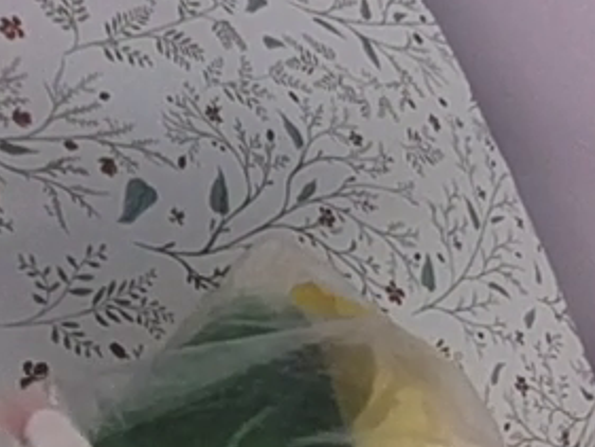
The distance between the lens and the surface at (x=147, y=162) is 41.3 centimetres.
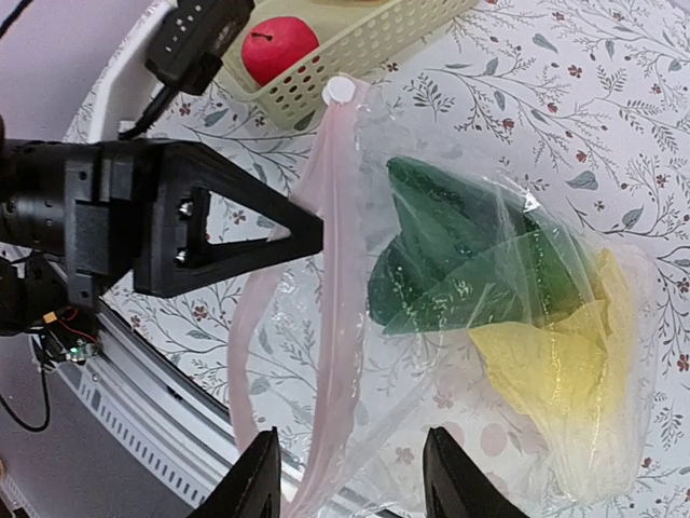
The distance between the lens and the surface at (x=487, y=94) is 31.5 centimetres.
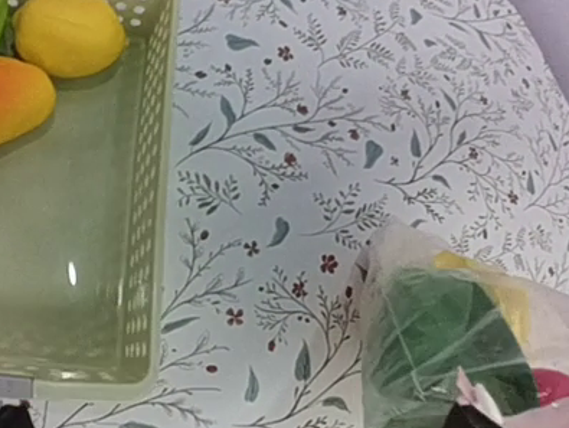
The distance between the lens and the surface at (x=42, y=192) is 31.3 centimetres.
